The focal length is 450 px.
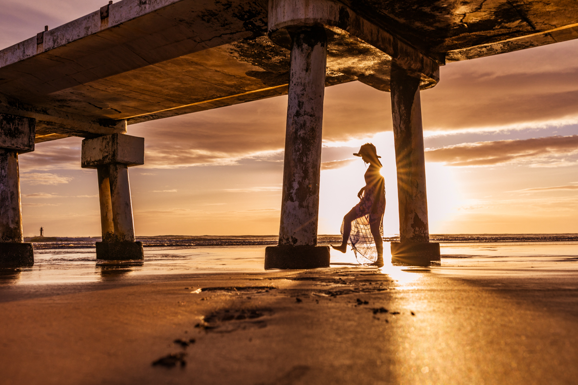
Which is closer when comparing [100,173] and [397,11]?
[397,11]

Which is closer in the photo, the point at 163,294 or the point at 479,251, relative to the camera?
the point at 163,294

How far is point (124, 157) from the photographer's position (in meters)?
12.5

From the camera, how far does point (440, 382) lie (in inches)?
57.2

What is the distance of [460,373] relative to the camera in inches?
60.4

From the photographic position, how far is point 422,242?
8211mm

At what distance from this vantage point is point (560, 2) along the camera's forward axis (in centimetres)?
650

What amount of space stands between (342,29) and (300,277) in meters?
3.75

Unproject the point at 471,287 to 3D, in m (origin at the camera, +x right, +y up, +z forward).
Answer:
(1.43, -0.74, 3.52)

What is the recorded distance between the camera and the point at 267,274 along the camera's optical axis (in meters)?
5.07

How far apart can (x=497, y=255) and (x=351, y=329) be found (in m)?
10.6

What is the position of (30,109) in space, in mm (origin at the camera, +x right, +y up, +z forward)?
(-6351, 2026, 11031)

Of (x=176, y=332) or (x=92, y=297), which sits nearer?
(x=176, y=332)

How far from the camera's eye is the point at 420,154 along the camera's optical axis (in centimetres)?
841

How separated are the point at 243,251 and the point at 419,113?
1054 centimetres

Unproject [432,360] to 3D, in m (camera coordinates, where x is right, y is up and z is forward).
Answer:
(0.53, -0.62, 1.67)

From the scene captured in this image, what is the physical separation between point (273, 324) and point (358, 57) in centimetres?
625

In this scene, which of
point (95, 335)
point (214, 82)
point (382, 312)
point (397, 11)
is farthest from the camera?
point (214, 82)

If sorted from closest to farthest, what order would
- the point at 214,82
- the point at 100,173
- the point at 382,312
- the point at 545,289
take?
the point at 382,312
the point at 545,289
the point at 214,82
the point at 100,173

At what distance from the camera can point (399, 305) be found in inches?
109

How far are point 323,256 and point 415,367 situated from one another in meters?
4.65

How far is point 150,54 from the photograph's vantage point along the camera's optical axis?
8.21 m

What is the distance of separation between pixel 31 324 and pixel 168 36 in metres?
6.22
